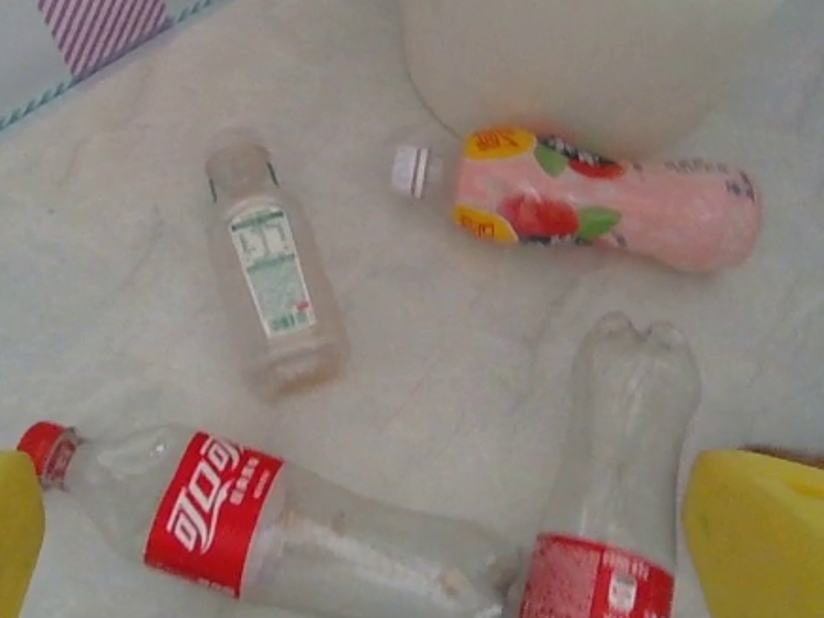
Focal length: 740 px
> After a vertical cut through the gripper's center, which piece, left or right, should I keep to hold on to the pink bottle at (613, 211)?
Right.
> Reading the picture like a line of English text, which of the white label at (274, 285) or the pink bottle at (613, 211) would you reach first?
The white label.
